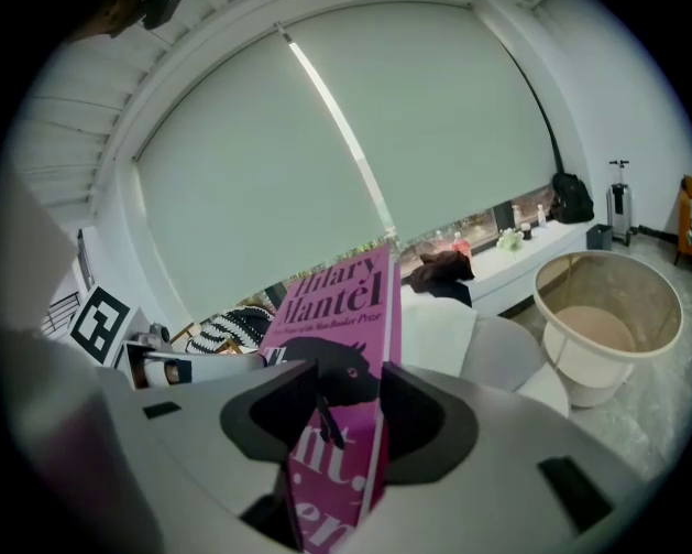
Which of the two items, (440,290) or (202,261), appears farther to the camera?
(202,261)

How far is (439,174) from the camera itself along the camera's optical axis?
0.718m

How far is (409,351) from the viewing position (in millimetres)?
587

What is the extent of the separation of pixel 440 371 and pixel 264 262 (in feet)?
3.418

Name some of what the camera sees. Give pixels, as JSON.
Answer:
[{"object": "window ledge", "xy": [525, 264]}]

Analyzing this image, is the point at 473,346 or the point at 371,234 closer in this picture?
the point at 473,346

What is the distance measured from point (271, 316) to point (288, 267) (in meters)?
0.301

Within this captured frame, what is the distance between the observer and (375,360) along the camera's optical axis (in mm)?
101

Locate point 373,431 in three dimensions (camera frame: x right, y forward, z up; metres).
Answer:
(0.015, 0.076, -0.092)

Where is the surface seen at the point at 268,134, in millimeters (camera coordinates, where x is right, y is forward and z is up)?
(-436, 724, 791)

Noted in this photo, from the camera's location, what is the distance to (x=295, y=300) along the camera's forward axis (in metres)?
0.171

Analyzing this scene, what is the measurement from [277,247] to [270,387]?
948 millimetres

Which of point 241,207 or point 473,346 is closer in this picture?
point 473,346

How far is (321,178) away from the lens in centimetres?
78.9

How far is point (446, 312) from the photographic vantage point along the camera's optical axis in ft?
1.810

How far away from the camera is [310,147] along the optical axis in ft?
2.429

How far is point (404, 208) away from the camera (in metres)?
0.779

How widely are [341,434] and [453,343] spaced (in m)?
0.579
